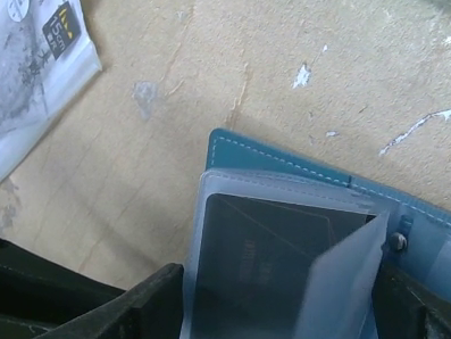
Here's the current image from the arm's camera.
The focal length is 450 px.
Seen from the camera, does the white packet appear farther or closer than the grey credit card?
Answer: farther
The grey credit card stays where it is. Does the white packet need to move up or down in the image to get there?
Answer: down
Determine if the grey credit card sits right or left of the white packet in the picture.
Answer: right
